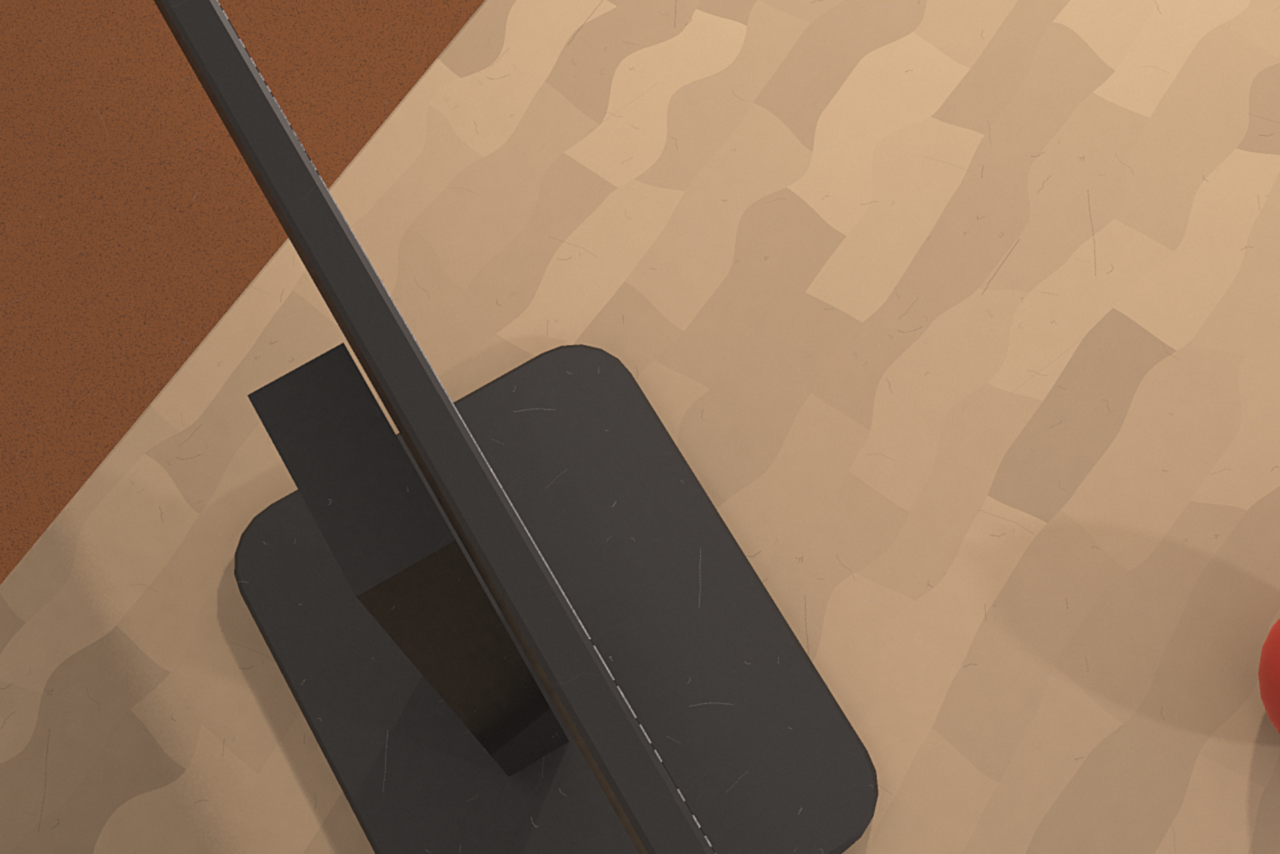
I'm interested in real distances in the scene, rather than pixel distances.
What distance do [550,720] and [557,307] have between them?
0.185 meters

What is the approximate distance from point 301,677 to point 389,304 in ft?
1.350

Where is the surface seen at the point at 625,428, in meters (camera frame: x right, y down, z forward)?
(-0.006, 0.001, 0.694)

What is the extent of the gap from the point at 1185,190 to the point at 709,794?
0.306 m

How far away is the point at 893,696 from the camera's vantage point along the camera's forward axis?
665 millimetres

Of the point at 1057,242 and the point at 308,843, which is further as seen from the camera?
the point at 1057,242

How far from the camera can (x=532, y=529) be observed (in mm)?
683

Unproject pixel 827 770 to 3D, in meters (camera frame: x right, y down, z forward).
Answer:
(0.067, 0.122, 0.648)

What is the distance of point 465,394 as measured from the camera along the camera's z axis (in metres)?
0.713

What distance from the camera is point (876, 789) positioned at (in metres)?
0.646

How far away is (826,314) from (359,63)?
3.703 ft

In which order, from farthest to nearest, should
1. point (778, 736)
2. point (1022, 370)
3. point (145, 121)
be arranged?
1. point (145, 121)
2. point (1022, 370)
3. point (778, 736)

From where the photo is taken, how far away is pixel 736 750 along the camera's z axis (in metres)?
0.652

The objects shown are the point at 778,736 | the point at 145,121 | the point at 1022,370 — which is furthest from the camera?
the point at 145,121

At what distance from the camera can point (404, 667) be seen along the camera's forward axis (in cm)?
66.9

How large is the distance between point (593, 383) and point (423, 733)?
5.80 inches

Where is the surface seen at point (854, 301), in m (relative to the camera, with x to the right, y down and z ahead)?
(0.084, -0.049, 0.717)

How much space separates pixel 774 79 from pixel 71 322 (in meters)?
1.090

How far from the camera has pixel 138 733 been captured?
0.676 metres

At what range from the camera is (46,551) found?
70.2 centimetres

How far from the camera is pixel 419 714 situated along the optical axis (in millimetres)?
663

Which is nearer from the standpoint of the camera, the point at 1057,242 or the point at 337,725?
the point at 337,725
